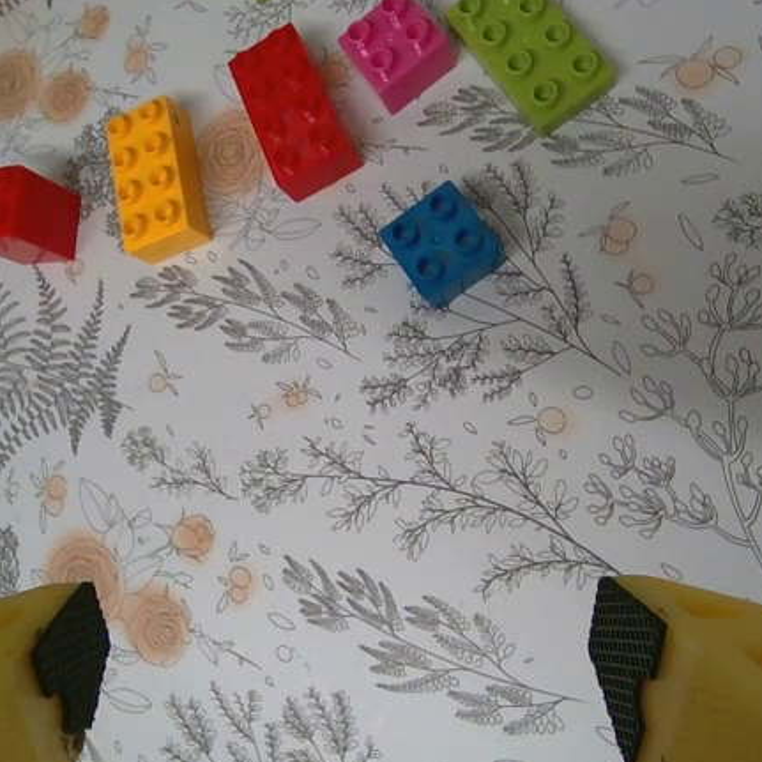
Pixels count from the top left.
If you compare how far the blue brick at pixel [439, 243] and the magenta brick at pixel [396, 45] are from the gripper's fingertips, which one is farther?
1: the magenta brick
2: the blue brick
1
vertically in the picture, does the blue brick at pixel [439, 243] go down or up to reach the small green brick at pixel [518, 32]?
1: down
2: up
2
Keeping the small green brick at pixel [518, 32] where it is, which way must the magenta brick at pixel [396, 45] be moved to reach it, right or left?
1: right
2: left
1
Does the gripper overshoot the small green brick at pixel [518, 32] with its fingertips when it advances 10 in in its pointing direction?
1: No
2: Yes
2
